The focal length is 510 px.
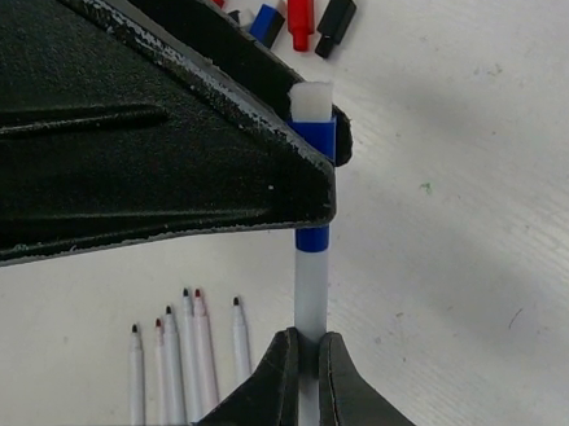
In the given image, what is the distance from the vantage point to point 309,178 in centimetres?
9.8

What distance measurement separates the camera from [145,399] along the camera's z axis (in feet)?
1.10

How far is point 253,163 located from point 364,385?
0.05 m

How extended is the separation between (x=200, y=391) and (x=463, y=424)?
0.522 ft

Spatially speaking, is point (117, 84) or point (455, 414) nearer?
point (117, 84)

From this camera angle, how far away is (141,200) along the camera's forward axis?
0.326ft

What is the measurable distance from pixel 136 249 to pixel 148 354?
0.07 m

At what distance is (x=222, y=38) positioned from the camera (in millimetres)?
126

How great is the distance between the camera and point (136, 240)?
102 millimetres

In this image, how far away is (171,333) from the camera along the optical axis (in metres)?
0.33

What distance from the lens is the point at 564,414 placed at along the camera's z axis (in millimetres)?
230

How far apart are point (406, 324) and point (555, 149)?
0.12 metres

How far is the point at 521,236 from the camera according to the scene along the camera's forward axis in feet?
0.81

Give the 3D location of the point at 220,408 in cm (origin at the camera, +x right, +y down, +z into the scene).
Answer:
(-1.1, 3.4, 8.8)

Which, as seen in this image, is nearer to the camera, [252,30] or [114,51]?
[114,51]

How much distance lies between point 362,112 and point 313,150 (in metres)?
0.20

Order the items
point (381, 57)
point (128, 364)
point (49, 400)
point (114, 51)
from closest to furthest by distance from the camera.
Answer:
point (114, 51), point (381, 57), point (128, 364), point (49, 400)

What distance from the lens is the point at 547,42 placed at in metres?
0.25

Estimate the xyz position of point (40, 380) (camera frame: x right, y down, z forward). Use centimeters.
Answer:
(-18.2, 12.5, 38.0)

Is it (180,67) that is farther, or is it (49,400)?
(49,400)

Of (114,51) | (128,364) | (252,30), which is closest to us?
(114,51)

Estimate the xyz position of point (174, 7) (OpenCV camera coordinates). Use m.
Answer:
(-0.026, -0.048, 0.125)

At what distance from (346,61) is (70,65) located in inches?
8.93
